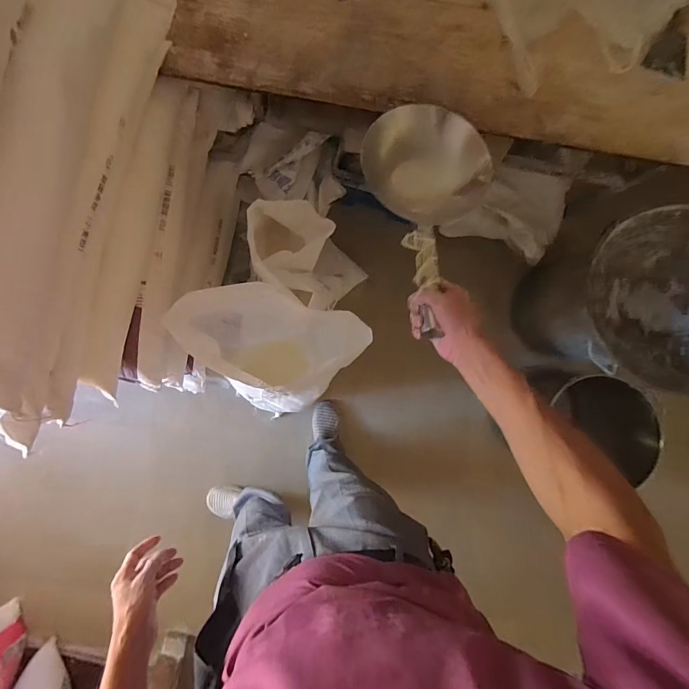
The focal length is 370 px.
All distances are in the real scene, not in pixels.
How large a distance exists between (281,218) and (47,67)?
1.714ft

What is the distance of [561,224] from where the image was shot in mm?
1223

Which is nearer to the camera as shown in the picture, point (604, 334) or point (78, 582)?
point (604, 334)

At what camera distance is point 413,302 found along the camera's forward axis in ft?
1.905

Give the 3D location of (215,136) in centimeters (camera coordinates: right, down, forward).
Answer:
(-37.4, -60.0, 98.1)

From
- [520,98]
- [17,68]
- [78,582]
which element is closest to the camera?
[17,68]

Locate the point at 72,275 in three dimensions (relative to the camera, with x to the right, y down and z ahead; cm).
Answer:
(-43.9, -11.2, 55.2)

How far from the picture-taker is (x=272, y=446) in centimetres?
140.4

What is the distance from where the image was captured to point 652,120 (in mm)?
774

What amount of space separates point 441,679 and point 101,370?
2.306ft

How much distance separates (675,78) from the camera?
76.2cm

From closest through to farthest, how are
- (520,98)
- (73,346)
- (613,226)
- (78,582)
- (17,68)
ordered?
(17,68) → (73,346) → (520,98) → (613,226) → (78,582)

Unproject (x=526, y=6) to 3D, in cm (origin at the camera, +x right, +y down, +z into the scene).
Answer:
(37.3, -70.3, 73.7)

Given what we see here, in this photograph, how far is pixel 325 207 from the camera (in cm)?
126.4

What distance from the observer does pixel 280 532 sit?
2.151 feet

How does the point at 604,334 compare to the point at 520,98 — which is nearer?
the point at 520,98

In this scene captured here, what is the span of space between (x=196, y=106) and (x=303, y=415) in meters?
1.035

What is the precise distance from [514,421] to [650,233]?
1.030 metres

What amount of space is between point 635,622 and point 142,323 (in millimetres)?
856

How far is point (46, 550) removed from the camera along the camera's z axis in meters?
1.357

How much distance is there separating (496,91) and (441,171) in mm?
265

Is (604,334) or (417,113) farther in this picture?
(604,334)

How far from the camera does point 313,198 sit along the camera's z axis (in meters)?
1.236
